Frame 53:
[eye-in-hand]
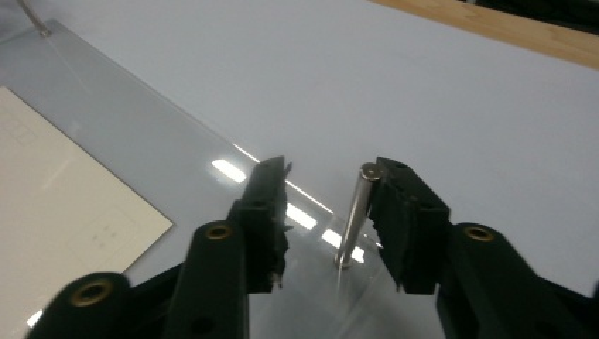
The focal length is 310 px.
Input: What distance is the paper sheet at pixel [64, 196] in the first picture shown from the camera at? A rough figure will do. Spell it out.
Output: Sixteen centimetres
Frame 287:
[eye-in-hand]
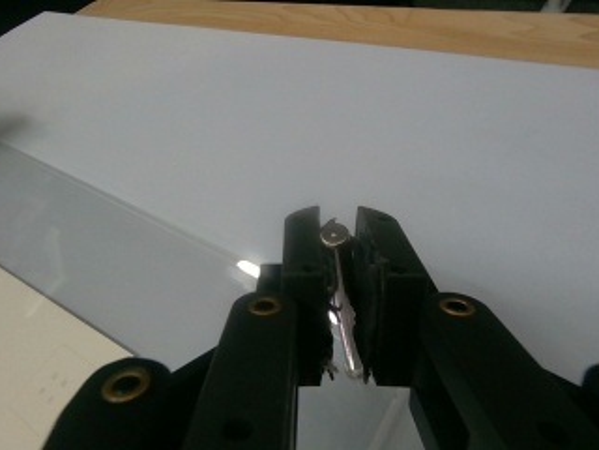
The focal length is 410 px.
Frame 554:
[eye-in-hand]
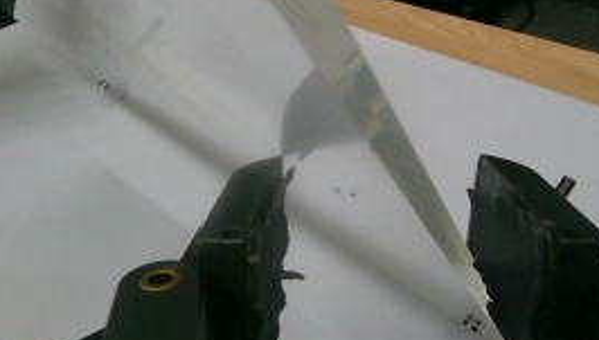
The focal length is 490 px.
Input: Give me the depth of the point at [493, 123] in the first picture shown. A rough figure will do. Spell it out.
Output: Nineteen centimetres
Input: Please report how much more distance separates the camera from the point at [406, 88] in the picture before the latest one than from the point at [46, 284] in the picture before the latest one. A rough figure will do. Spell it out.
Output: Three centimetres
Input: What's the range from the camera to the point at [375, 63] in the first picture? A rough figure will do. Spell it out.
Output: Twenty-three centimetres
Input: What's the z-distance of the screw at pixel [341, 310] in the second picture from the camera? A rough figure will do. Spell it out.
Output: Nine centimetres
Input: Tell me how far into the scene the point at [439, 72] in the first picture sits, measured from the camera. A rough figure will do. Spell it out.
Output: Twenty-two centimetres
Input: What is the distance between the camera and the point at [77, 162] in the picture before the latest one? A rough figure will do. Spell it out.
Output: Twenty-five centimetres
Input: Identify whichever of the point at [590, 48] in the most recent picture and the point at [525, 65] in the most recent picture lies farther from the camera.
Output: The point at [590, 48] in the most recent picture
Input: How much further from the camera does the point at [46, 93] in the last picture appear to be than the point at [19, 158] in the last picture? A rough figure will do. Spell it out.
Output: Six centimetres
